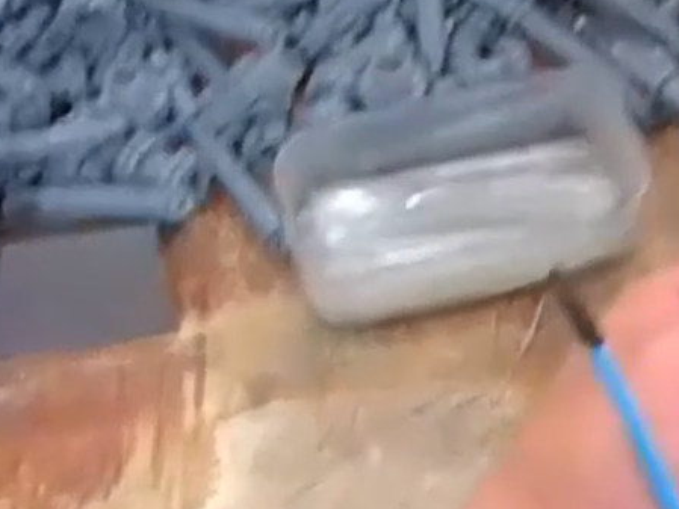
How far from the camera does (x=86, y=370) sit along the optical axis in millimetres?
386

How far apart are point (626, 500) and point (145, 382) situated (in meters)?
0.184

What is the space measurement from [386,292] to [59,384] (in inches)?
4.40

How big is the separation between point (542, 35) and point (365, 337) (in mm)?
135

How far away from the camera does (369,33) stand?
418 mm

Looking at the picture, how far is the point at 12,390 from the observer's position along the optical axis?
0.384 m

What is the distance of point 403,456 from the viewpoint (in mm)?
356

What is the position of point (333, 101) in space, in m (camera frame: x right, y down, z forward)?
(-0.002, -0.056, 0.414)

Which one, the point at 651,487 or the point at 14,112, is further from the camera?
the point at 14,112

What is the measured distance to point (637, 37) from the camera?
424 mm

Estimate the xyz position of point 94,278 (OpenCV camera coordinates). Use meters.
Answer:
(-0.081, 0.008, 0.389)

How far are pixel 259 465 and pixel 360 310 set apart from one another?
63 millimetres

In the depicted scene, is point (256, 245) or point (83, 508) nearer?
point (83, 508)

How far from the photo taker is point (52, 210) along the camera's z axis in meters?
0.401

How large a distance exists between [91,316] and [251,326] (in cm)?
5.4

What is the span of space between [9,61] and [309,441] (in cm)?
18.0

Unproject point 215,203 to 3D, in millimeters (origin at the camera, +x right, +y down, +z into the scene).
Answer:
(-44, -19, 409)

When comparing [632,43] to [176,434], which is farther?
[632,43]

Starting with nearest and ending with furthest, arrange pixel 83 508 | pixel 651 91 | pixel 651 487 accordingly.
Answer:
1. pixel 651 487
2. pixel 83 508
3. pixel 651 91

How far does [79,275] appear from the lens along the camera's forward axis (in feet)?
1.279

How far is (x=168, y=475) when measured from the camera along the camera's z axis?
361 millimetres

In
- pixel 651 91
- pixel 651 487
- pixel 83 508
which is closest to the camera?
pixel 651 487

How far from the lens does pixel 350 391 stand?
0.371m
